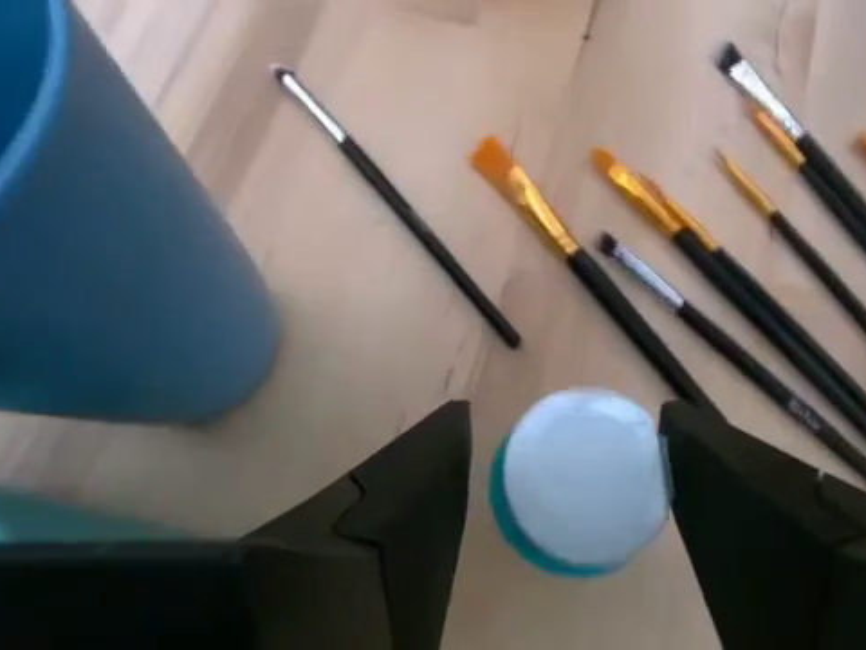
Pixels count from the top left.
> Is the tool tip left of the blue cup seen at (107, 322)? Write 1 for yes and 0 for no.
0
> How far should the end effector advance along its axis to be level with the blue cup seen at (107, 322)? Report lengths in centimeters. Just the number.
0.9
